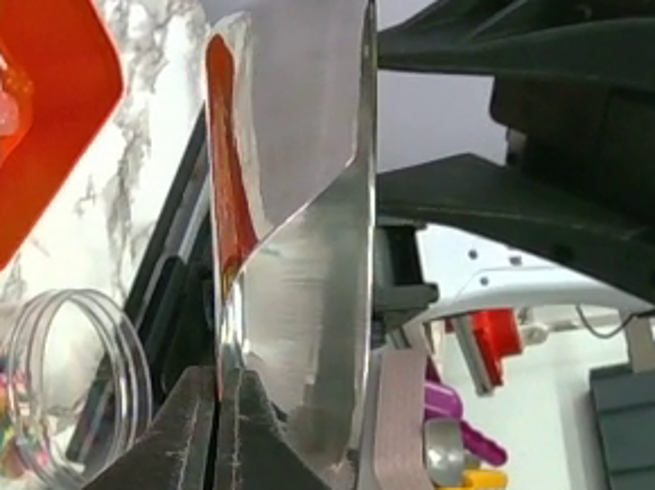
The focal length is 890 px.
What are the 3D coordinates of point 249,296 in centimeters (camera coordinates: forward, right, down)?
(14.1, -1.3, 0.8)

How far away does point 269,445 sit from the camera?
0.103 meters

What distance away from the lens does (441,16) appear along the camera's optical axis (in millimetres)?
299

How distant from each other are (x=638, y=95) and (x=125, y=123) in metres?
0.353

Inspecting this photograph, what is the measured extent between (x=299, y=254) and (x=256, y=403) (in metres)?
0.030

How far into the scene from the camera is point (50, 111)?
0.450 metres

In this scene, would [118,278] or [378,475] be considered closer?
[118,278]

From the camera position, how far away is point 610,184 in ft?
1.010

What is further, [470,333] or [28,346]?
[470,333]

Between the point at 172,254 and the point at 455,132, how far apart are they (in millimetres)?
385

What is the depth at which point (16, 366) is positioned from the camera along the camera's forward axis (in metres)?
0.316

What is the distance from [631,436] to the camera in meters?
2.795

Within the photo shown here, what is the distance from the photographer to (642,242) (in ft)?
0.947

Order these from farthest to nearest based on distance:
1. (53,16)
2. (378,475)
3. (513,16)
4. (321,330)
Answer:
(378,475), (53,16), (513,16), (321,330)

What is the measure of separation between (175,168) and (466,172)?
333 mm

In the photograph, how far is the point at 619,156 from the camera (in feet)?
0.992

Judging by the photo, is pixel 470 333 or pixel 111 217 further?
pixel 470 333

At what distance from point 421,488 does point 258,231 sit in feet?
2.616

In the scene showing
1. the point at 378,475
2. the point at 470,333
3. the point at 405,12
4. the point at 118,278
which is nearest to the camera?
the point at 118,278

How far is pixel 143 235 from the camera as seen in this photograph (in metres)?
0.550

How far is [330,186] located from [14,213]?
0.252 m

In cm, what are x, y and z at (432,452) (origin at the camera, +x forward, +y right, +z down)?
(95.3, 11.1, 22.3)

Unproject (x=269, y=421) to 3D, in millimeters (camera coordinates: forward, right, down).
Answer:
(112, -8, 23)
